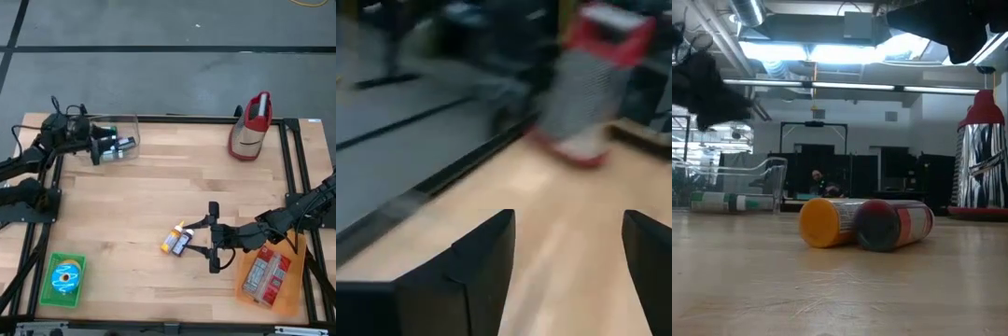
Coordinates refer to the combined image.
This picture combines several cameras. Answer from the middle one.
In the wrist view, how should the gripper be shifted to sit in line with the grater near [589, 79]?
About 0.070 meters right and 0.027 meters up.
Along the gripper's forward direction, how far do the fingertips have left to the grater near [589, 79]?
Estimated 0.431 meters.
